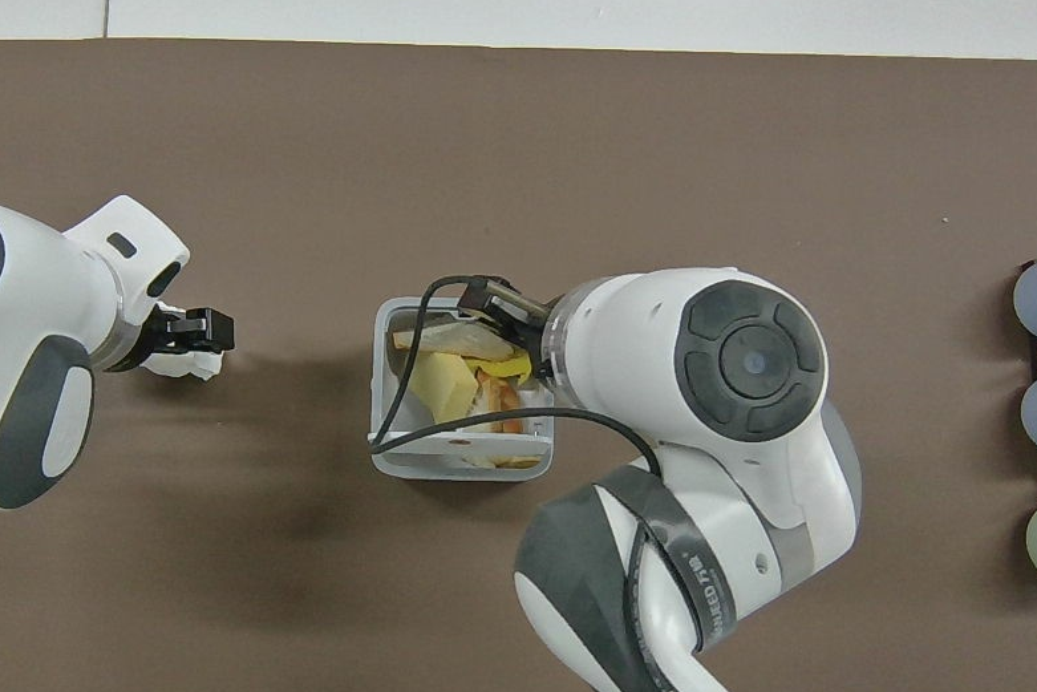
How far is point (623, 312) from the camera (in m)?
0.447
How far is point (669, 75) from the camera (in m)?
0.930
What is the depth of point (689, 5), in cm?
94.0
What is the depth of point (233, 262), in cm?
89.5
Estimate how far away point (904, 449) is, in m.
0.882
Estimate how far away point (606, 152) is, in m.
0.923
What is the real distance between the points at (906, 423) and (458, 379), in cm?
44.2
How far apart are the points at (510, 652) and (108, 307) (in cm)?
47.2
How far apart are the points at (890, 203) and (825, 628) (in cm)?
42.5
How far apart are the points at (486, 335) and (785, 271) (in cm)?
31.2
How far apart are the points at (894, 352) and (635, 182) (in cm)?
30.4
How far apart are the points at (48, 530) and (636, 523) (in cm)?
63.8
